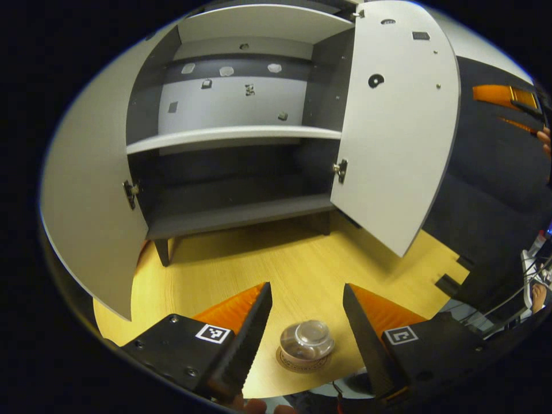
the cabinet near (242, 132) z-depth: 29.9 centimetres.
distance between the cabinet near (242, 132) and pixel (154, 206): 29.5 centimetres.
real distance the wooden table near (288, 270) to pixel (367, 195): 23.5 centimetres.
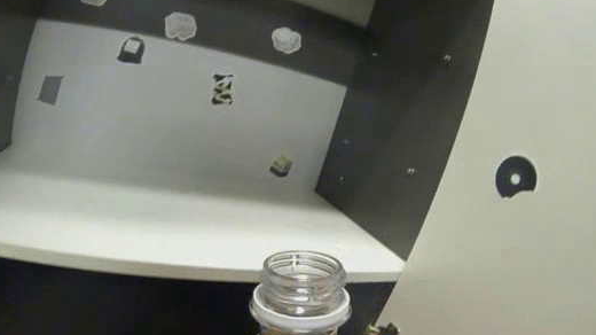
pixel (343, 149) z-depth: 54.9 centimetres.
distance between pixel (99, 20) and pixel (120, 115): 15.9 centimetres.
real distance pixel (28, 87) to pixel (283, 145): 40.2 centimetres.
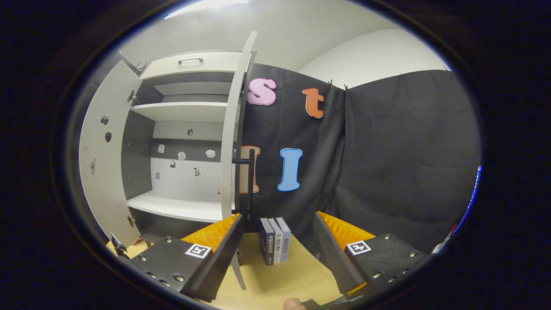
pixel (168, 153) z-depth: 55.2 centimetres.
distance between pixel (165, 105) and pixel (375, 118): 103.6 centimetres.
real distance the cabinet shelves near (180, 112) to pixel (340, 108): 98.4 centimetres.
